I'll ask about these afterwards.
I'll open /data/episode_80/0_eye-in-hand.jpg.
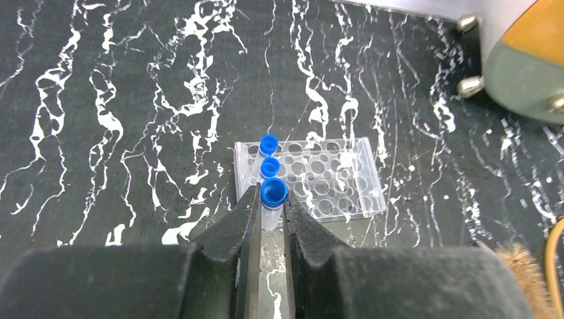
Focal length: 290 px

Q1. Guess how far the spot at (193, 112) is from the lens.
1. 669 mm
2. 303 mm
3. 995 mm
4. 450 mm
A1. 2. 303 mm

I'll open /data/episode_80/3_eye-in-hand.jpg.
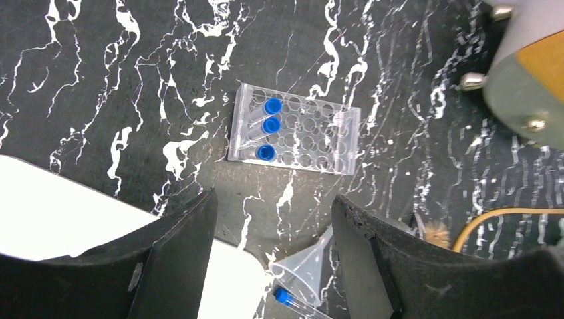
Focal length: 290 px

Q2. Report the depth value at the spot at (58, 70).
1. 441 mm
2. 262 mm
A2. 2. 262 mm

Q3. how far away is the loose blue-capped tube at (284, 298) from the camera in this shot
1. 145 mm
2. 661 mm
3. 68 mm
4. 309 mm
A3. 4. 309 mm

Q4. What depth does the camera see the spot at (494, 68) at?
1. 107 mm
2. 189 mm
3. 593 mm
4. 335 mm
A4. 4. 335 mm

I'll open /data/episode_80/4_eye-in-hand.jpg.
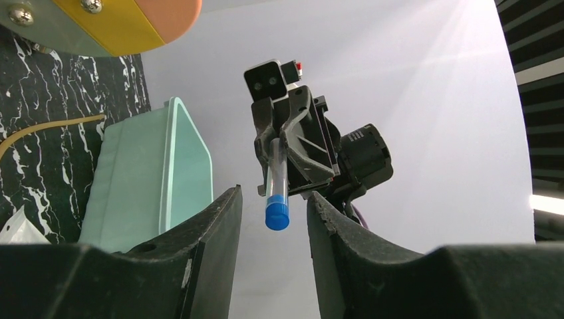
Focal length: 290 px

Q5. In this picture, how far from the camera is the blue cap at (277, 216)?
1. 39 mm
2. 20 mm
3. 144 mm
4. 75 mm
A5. 3. 144 mm

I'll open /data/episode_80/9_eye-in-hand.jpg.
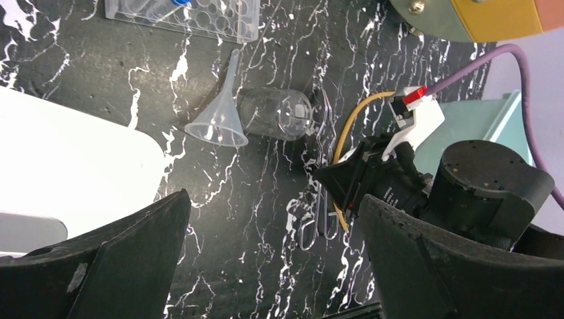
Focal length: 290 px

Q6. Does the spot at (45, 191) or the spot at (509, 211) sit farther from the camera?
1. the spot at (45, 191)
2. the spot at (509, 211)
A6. 1. the spot at (45, 191)

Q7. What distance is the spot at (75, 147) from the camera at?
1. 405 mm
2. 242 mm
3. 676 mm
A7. 2. 242 mm

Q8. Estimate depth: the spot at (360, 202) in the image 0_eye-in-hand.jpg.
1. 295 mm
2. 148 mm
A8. 1. 295 mm

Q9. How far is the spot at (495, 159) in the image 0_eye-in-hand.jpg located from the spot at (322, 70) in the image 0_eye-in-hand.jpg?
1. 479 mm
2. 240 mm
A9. 2. 240 mm

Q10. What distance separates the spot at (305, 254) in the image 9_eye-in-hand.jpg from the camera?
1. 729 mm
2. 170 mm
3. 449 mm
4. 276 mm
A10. 3. 449 mm

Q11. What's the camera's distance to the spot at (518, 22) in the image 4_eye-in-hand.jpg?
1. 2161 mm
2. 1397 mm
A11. 1. 2161 mm

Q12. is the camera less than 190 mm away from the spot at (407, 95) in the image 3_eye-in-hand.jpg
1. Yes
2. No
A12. 2. No

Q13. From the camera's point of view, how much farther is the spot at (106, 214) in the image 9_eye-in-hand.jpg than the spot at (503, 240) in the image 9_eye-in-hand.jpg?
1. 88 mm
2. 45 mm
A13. 2. 45 mm

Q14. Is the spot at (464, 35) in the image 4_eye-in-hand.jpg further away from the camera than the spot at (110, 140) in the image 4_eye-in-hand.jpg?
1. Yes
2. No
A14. 1. Yes

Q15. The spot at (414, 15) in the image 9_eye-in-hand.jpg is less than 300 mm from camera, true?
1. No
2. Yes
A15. 1. No

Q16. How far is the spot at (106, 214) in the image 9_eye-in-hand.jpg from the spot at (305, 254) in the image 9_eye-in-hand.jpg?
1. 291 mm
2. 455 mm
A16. 1. 291 mm

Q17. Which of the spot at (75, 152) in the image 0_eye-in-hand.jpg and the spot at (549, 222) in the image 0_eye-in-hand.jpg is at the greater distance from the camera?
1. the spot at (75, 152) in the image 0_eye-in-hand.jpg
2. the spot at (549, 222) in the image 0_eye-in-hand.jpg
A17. 2. the spot at (549, 222) in the image 0_eye-in-hand.jpg

